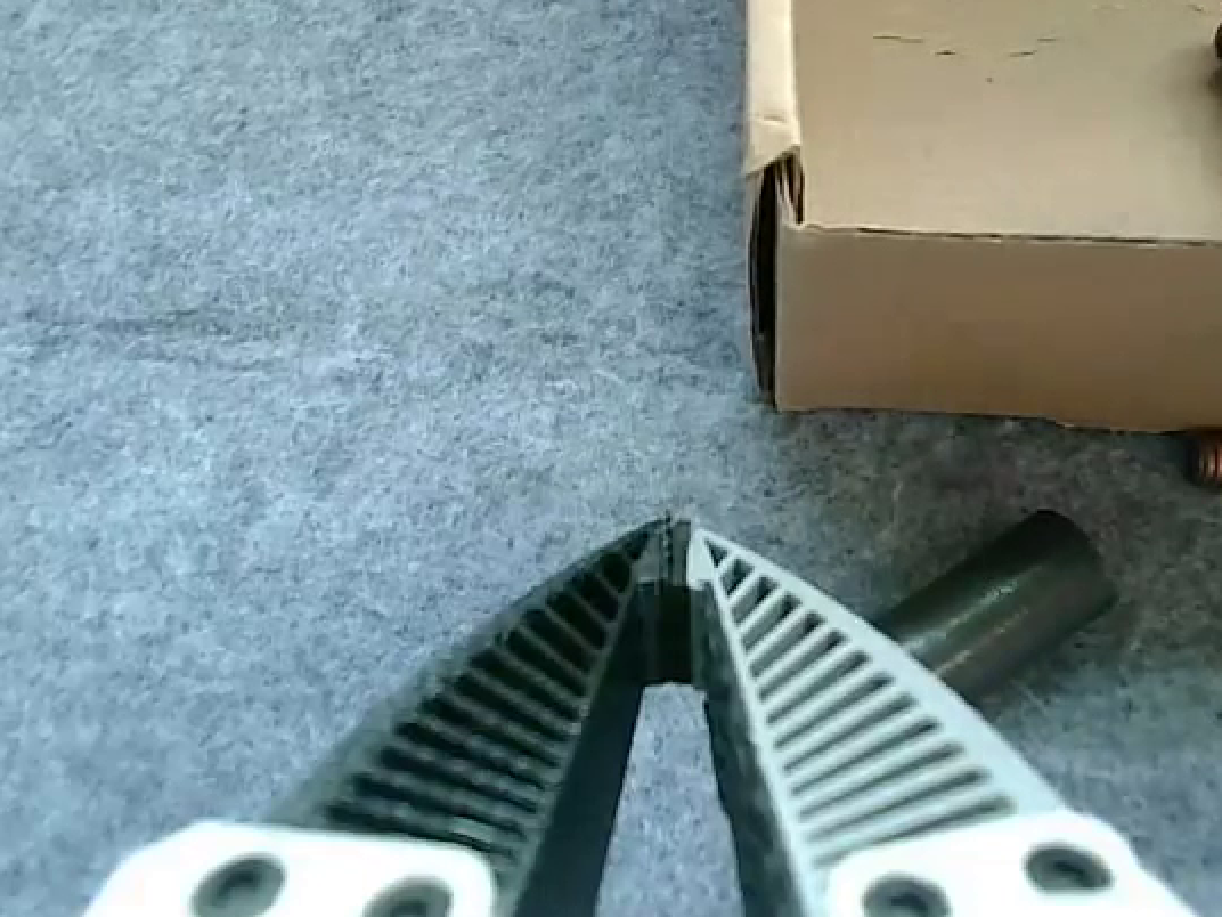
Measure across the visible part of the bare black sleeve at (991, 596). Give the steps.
Physical size ≈ 1.6 cm
Opposite edges: (967, 560), (1033, 658)
Size in the image = √((1033 - 967)² + (658 - 560)²) = 118 px
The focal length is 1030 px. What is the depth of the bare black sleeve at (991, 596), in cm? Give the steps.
Distance from the camera = focal length × physical size / size in the image = 1030 × 1.6 / 118 = 14.0 cm
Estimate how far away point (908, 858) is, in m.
0.075
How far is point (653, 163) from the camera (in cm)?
19.3
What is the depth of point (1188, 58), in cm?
19.7
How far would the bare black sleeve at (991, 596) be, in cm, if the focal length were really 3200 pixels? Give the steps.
Distance from the camera = focal length × physical size / size in the image = 3200 × 1.6 / 118 = 43.4 cm
